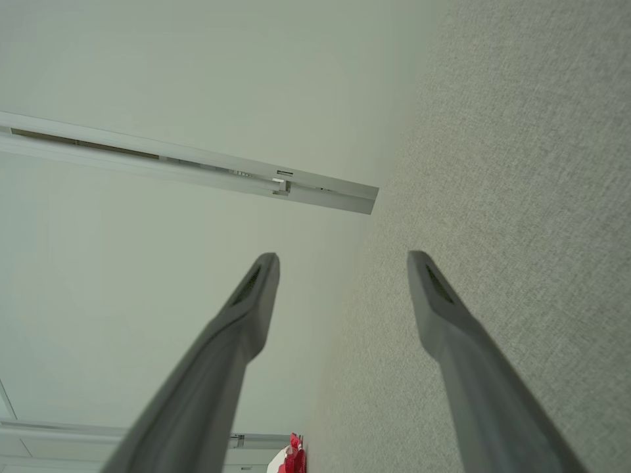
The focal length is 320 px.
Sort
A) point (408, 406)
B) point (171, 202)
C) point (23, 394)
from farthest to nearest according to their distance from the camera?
1. point (23, 394)
2. point (171, 202)
3. point (408, 406)

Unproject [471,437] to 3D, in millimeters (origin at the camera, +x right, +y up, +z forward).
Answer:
(31, -40, 61)

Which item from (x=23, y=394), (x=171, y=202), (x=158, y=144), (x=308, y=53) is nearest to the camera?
(x=308, y=53)

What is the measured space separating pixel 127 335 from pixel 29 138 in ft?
1.87

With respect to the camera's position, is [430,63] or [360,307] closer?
[430,63]

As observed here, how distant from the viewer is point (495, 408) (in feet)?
0.20

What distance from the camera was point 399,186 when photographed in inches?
13.75

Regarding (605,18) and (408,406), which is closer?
(605,18)

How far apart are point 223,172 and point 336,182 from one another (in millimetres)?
258

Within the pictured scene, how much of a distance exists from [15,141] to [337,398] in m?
0.81

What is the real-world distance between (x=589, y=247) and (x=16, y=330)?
4.214ft

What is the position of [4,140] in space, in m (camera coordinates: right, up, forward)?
(-0.642, 0.199, 0.667)

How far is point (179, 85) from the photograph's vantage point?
2.092 feet

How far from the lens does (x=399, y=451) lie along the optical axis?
260 mm

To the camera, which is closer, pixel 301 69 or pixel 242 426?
pixel 301 69

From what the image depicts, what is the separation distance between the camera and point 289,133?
689mm

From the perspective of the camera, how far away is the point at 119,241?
0.81 m

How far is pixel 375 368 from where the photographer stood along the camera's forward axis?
329 millimetres

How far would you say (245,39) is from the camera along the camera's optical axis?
0.60m

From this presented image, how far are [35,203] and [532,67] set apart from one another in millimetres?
952

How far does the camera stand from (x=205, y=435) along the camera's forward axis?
5.9 cm

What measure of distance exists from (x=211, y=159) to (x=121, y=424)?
1.05m

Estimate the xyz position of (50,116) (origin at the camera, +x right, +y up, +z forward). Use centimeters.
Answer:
(-53.7, 24.3, 65.9)
